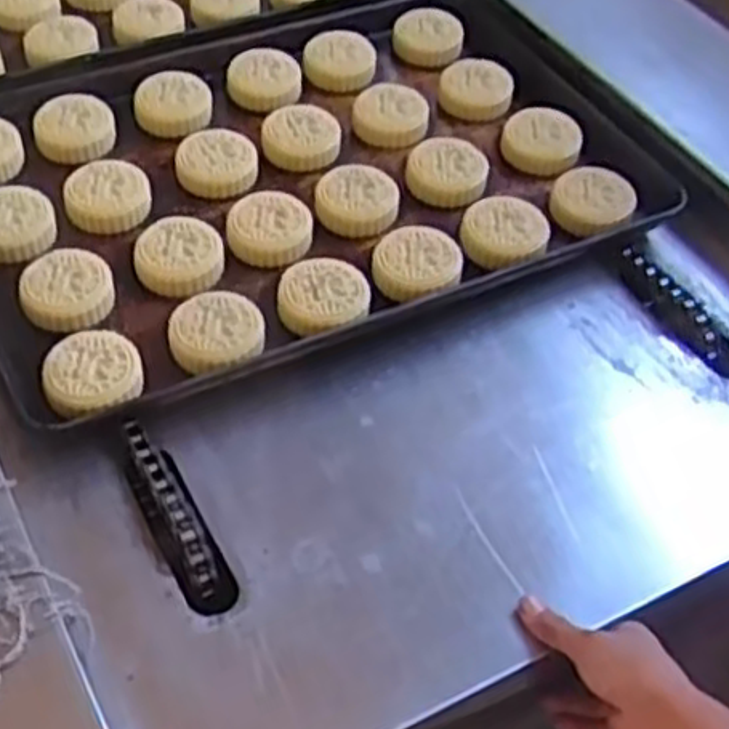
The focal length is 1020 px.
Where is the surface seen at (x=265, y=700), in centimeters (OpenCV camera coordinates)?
(-6.1, 20.7, 62.2)

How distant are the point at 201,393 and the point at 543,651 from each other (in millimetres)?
309

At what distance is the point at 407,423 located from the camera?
77.2 centimetres

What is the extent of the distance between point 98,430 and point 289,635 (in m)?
0.210

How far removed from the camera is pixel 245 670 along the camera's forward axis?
63.3 cm

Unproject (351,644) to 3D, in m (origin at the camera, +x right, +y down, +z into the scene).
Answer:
(-0.008, 0.180, 0.652)

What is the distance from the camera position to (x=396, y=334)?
827 millimetres

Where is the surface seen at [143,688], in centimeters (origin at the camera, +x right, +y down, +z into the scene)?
(-13.7, 20.0, 61.9)

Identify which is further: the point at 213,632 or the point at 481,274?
the point at 481,274

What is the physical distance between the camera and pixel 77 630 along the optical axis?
61.2cm

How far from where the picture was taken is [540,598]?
676mm

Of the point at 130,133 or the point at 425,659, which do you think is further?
the point at 130,133

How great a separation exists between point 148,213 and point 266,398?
8.25 inches

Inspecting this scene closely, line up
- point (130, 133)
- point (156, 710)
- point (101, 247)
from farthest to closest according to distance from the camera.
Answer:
point (130, 133) > point (101, 247) > point (156, 710)

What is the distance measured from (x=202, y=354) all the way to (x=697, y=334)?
398 millimetres

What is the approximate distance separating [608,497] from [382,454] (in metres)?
0.168

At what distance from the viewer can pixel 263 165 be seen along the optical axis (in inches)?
36.18

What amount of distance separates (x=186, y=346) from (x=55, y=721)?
29.7 centimetres

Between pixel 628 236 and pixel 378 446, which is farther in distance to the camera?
pixel 628 236

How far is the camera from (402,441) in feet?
2.501

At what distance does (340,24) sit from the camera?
41.19 inches

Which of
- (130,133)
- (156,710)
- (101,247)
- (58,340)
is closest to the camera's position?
(156,710)

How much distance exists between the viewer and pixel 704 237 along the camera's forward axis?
3.060 feet
